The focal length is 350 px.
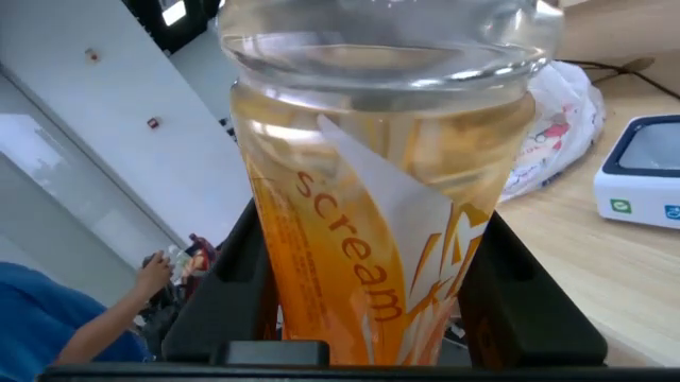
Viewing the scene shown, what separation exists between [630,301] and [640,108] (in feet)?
1.098

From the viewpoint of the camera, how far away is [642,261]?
0.338 meters

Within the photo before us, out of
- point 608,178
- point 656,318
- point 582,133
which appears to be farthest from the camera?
point 582,133

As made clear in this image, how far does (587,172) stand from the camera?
1.525 ft

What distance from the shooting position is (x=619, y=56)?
2.087 feet

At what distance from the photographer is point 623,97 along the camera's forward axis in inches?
21.40

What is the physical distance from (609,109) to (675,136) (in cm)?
23.0

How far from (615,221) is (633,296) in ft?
0.325

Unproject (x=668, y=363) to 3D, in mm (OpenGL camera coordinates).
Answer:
(258, -136, -268)

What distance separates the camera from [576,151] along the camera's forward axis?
1.547 feet

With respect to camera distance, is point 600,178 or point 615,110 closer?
point 600,178

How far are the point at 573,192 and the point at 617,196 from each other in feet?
0.336

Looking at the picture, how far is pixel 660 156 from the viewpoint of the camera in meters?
0.340

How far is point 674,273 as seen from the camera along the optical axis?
0.314 metres

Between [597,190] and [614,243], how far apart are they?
6.0 cm

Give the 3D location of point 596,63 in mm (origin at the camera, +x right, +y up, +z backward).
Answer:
(504, 250, -667)

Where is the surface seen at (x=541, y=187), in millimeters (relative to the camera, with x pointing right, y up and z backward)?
(293, 4, -496)

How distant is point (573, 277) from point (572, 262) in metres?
0.020

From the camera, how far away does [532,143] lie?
59.2cm

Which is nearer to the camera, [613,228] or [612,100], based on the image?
[613,228]

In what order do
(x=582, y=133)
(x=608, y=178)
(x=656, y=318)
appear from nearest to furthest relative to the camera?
1. (x=656, y=318)
2. (x=608, y=178)
3. (x=582, y=133)

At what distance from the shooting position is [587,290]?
35.0 cm

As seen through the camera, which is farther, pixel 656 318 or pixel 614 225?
pixel 614 225
